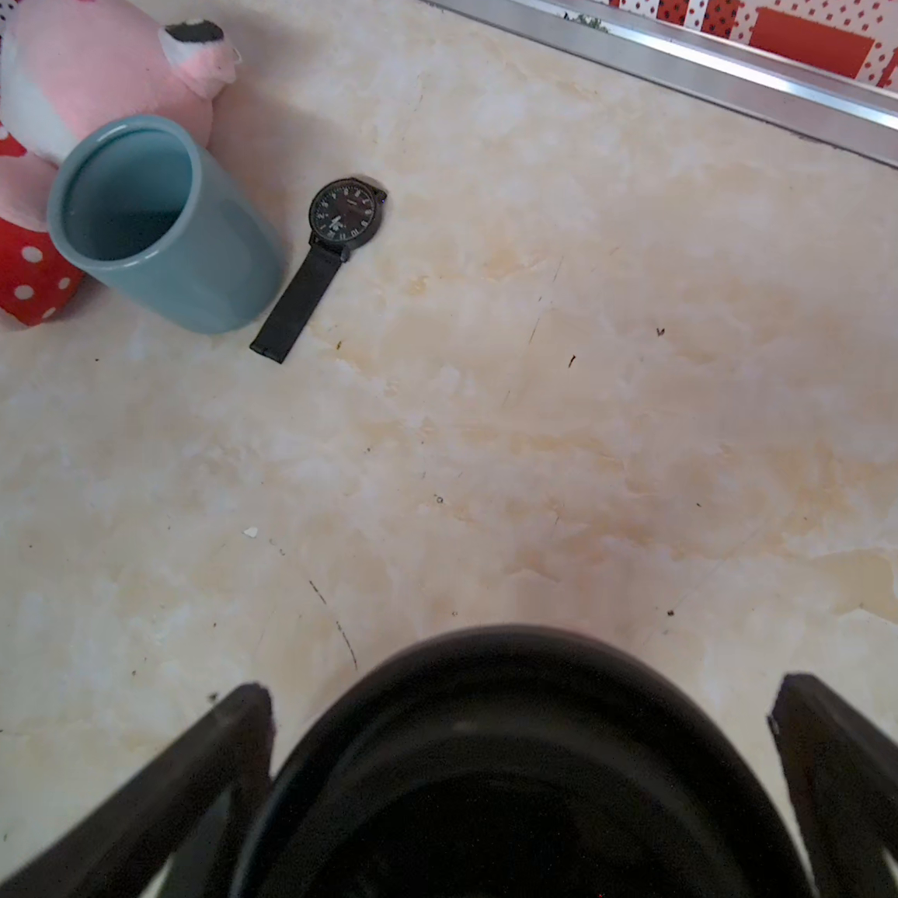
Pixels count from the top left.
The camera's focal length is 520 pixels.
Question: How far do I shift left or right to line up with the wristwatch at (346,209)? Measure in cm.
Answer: Approximately 10.3 cm left.

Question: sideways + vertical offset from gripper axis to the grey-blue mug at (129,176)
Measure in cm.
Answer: Shift 19.7 cm left and 7.7 cm up.

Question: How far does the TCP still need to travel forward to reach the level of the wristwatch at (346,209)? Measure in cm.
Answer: 26.0 cm from the fingertips.

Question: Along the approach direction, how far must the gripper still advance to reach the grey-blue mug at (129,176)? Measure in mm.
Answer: Roughly 219 mm.

